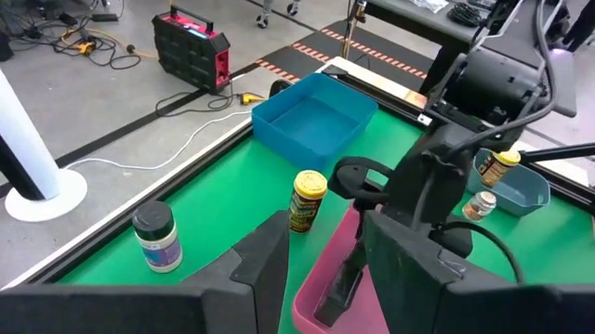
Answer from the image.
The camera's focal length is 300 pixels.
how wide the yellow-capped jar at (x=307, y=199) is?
4.5 cm

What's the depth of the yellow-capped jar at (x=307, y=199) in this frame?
44.0 cm

